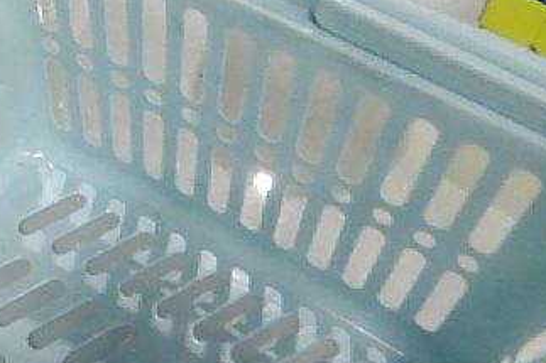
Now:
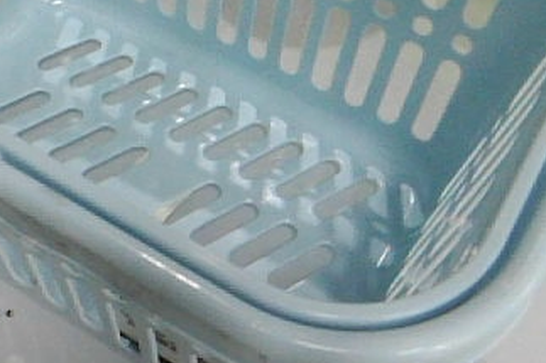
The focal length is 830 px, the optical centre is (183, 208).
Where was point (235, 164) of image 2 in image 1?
[226, 345]
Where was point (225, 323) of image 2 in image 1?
out of view
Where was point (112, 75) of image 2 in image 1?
[97, 238]
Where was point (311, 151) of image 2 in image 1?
[308, 328]
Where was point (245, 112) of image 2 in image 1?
[238, 281]
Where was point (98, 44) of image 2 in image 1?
[83, 201]
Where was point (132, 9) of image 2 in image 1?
[117, 165]
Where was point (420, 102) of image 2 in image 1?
[422, 298]
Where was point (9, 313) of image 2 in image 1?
out of view
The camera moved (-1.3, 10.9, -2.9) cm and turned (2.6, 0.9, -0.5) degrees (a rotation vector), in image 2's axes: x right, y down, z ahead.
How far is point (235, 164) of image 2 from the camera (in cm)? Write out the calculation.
Same point in image 1: (226, 345)
Lens distortion: small
Corrected for the turn = (226, 345) rotated by (-2.6, -0.9, 0.5) degrees = (212, 384)
Disparity in y = 384 - 164 = 220 px
Pixels from centre = 384 - 208 = 176 px
Depth = (focal length × move down - pixels from centre × move ahead) / disparity = (830 × 10.9 - 176 × (-2.9)) / 220 = (9047 - (-510.4)) / 220 = 9557.4 / 220 = 43.4 cm
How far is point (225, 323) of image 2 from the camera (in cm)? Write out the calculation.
Same point in image 1: out of view, so can't triangulate
Depth ≈ 19.5 cm
